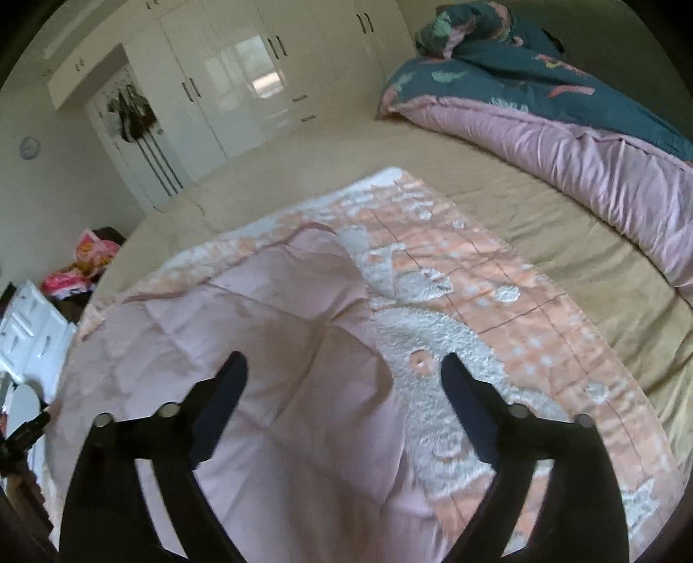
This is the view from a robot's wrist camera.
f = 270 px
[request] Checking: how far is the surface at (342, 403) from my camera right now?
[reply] The distance from the camera to the surface at (342, 403) is 17cm.
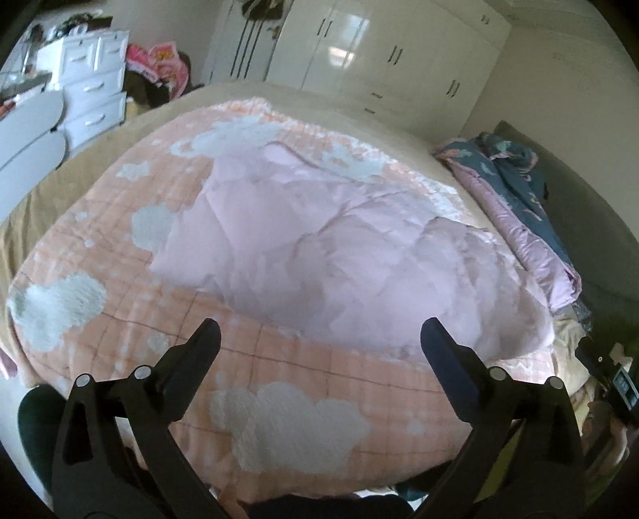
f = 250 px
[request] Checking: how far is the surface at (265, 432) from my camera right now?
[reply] The distance from the camera to the surface at (265, 432) is 17cm.
